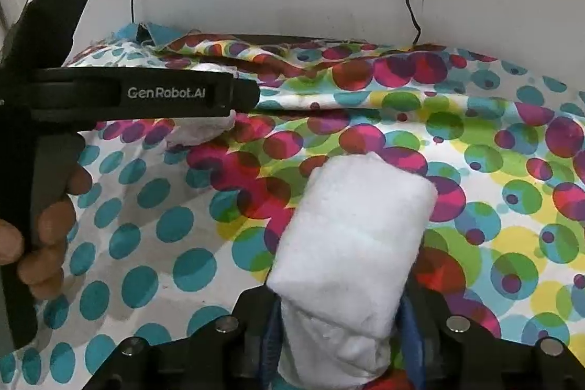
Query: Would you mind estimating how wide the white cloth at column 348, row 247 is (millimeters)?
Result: 41 mm
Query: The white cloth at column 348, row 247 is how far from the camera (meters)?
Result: 0.096 m
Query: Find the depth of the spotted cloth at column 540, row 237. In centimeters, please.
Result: 14.0 cm
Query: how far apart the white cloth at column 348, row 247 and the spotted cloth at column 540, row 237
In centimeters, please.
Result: 11.0 cm
